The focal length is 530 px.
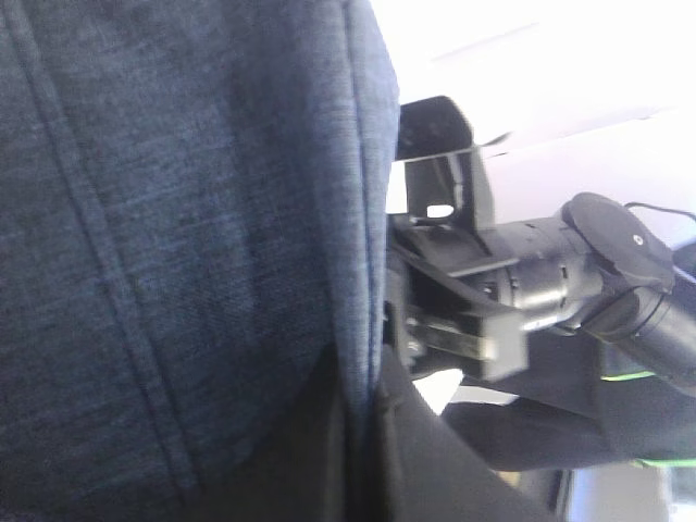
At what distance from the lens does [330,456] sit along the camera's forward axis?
75mm

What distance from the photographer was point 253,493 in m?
0.066

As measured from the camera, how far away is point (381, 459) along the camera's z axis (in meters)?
0.078

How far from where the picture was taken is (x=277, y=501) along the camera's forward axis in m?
0.064

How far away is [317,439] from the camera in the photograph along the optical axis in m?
0.080

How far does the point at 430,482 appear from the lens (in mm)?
69

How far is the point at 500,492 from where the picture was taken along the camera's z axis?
6.7 cm

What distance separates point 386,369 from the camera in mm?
103

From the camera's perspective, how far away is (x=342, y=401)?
9.2 cm
